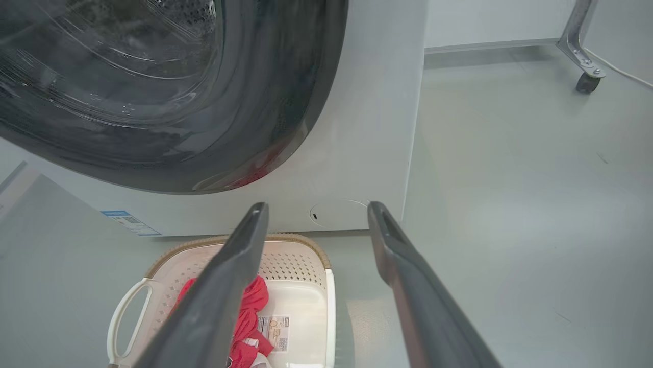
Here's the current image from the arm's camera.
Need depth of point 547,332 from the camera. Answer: 37.3 centimetres from the camera.
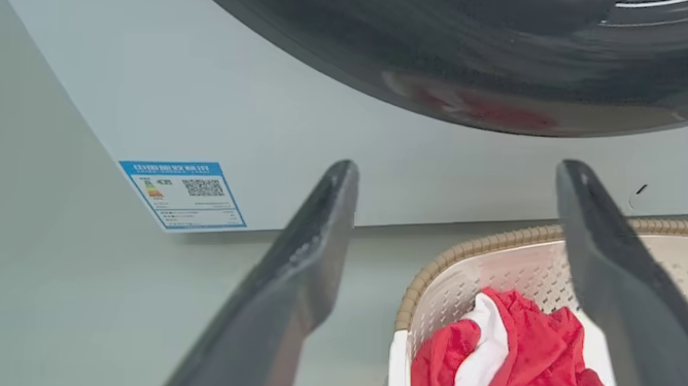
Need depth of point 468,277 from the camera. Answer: 39.1 centimetres from the camera.
